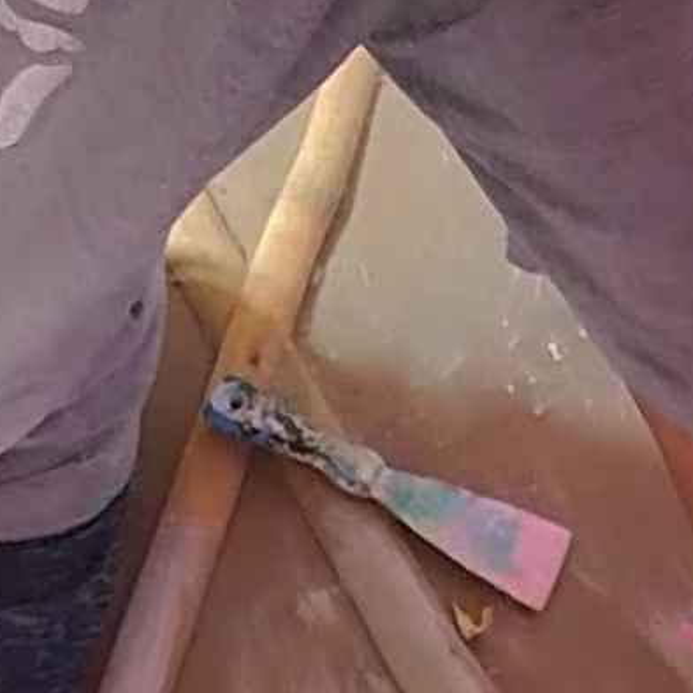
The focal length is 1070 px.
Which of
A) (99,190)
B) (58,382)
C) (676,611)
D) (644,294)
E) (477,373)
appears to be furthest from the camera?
(477,373)

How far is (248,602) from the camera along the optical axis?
55.5cm

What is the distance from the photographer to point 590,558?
0.563m

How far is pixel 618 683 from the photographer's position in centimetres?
53.4

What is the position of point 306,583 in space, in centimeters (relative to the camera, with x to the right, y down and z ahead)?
(-2.1, 12.4, 55.8)

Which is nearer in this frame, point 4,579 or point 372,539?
point 4,579

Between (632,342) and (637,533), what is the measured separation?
35.1 centimetres

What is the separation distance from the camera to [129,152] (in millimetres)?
254

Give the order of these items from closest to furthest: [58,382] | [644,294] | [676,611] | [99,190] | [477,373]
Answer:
[644,294] < [99,190] < [58,382] < [676,611] < [477,373]

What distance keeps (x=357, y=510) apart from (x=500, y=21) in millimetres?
386

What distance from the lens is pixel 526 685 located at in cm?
53.3

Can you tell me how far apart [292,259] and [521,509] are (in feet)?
0.666

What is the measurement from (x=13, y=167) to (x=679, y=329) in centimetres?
17.7

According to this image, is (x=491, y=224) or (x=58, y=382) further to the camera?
(x=491, y=224)

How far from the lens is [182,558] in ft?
1.808

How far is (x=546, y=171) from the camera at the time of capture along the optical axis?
0.231 meters

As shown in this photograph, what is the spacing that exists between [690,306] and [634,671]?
14.36 inches

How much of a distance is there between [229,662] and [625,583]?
0.209 meters

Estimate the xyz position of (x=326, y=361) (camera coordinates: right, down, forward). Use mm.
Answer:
(-12, 9, 619)

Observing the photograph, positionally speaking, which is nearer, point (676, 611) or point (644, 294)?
point (644, 294)

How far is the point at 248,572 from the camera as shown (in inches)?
22.11

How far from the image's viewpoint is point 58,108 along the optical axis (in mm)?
275

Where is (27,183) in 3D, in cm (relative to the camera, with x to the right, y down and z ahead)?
(-8.5, -4.3, 28.7)
